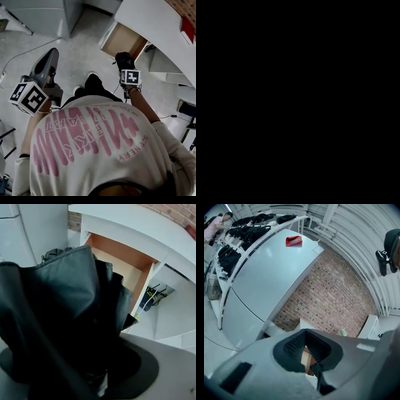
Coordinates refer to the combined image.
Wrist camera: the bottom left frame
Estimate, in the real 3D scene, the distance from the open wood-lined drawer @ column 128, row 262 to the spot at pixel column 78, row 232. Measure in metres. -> The estimated distance from the spot at pixel column 78, row 232 to the open wood-lined drawer @ column 128, row 262 is 0.704 metres.
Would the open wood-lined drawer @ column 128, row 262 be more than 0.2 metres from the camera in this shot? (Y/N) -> Y
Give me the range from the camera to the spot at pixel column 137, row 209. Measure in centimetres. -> The camera sees the spot at pixel column 137, row 209 at a depth of 34.8 centimetres.
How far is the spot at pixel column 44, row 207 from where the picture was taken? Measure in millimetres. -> The spot at pixel column 44, row 207 is at a depth of 337 millimetres.
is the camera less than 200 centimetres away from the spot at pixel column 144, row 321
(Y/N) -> Y
